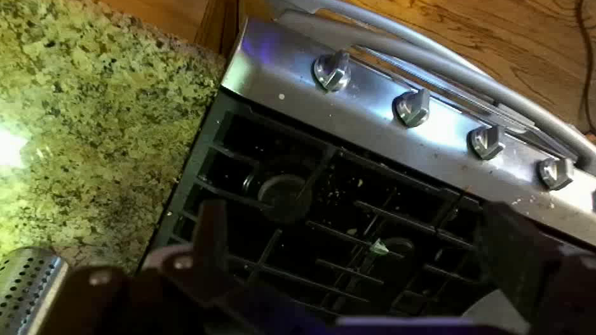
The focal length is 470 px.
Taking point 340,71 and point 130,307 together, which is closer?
point 130,307

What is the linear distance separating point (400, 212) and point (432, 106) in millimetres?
163

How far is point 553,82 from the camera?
5.572 feet

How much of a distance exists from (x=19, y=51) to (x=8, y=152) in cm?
14.5

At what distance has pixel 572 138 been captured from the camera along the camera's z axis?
2.626 feet

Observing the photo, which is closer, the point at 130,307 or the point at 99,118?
the point at 130,307

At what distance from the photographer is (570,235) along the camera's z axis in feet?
2.54

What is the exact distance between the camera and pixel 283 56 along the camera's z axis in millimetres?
601

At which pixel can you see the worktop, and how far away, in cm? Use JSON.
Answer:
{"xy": [100, 142], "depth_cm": 62.3}

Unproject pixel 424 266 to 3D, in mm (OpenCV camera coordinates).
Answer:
(206, 164, 776)

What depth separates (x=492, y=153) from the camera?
68.6cm

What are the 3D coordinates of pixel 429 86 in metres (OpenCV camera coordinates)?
(0.217, -0.134, 0.796)

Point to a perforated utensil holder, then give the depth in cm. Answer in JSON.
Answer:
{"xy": [13, 299], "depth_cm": 59.8}

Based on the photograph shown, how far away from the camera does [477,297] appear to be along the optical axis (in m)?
0.82

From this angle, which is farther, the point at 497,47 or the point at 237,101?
the point at 497,47

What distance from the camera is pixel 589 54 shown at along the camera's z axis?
1.67m

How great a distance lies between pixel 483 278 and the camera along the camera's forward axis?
2.617 feet

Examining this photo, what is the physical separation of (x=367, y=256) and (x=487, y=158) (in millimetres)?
233
